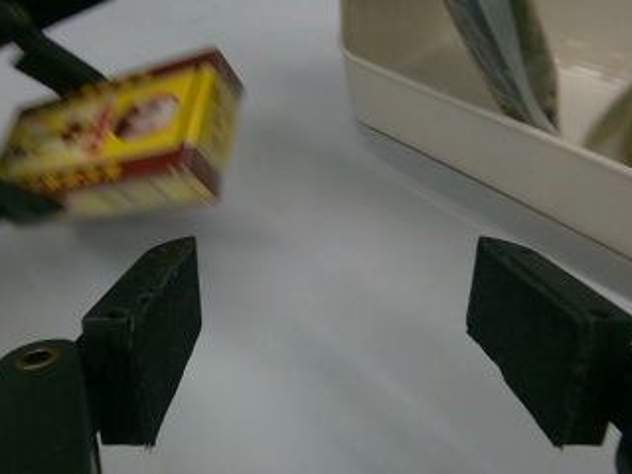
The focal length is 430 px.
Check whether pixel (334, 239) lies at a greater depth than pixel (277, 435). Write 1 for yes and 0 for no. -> 1
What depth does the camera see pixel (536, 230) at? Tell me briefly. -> Around 8.2 inches.
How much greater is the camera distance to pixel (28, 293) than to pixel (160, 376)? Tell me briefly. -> 5.4 inches.
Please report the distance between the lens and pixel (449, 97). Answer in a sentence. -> The depth is 7.8 inches.
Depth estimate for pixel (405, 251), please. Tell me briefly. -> Estimated at 8.2 inches.
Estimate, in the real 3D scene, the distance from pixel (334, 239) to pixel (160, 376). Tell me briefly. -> Around 5.8 inches, point to point.
